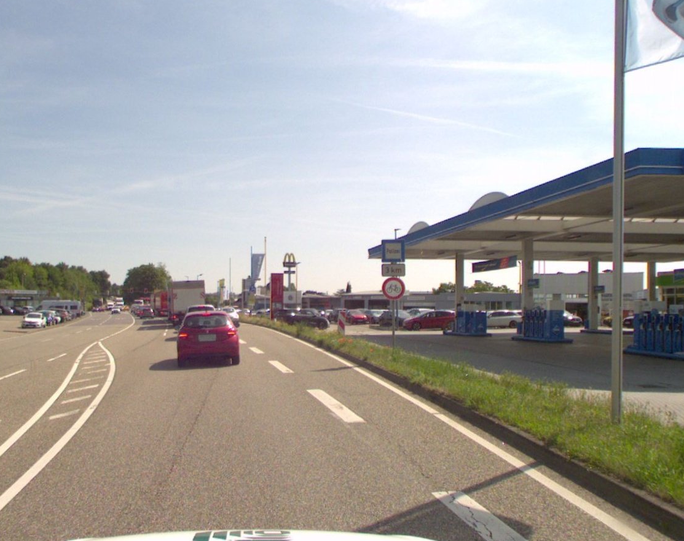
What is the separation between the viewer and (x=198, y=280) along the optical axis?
45.5 m

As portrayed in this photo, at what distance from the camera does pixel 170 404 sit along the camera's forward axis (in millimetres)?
9060

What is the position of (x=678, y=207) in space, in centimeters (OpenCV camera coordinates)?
(1083, -199, 2256)

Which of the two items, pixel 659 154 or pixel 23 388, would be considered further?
pixel 659 154

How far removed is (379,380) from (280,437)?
5.21 metres

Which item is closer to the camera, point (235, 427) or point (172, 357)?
point (235, 427)

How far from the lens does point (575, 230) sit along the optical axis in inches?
1133

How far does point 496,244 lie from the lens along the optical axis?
3669 cm

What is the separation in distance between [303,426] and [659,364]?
605 inches

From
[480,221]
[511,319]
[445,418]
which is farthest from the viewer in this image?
[511,319]

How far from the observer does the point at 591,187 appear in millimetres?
18881

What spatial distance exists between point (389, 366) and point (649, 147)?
934 cm

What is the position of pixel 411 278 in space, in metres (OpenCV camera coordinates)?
(1.58, 0.25, 15.83)

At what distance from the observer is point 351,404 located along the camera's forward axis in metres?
9.01

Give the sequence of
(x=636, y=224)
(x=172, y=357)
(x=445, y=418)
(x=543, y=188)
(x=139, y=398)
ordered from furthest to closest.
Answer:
(x=636, y=224) > (x=543, y=188) > (x=172, y=357) > (x=139, y=398) > (x=445, y=418)

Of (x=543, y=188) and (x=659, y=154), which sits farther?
(x=543, y=188)

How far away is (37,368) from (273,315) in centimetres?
3427

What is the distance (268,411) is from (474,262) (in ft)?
102

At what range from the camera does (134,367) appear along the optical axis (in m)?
15.4

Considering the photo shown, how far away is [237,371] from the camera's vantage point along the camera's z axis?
14.0 m

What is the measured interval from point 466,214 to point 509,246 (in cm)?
1058

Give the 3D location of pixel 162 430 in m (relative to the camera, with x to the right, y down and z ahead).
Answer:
(-2.28, 1.97, 7.08)

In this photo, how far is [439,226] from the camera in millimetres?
30010
